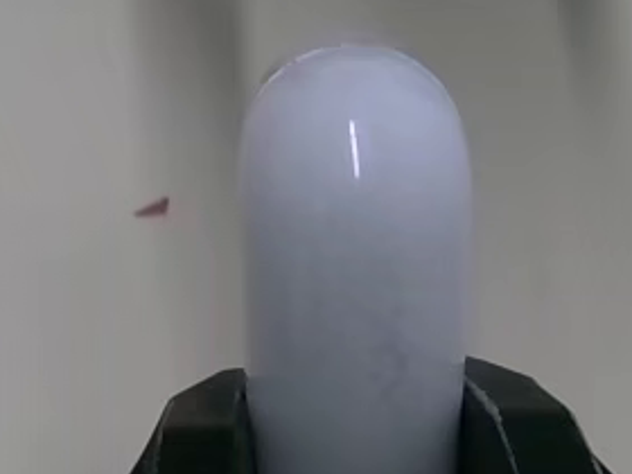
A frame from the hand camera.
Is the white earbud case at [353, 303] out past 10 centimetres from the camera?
No
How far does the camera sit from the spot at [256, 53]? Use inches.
7 inches
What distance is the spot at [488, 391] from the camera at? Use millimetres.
80 millimetres
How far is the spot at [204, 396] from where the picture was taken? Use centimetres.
8 centimetres
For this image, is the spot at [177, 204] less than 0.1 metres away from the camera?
No
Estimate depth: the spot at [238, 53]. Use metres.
0.18 metres
